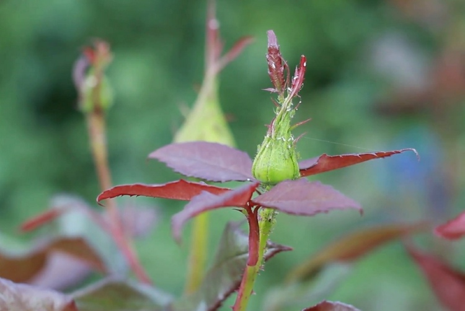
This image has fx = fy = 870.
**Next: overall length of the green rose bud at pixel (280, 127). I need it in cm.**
My estimate is 3.5 cm.

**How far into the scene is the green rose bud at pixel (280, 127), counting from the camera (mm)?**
The camera is 204 mm from the green rose bud at pixel (280, 127).

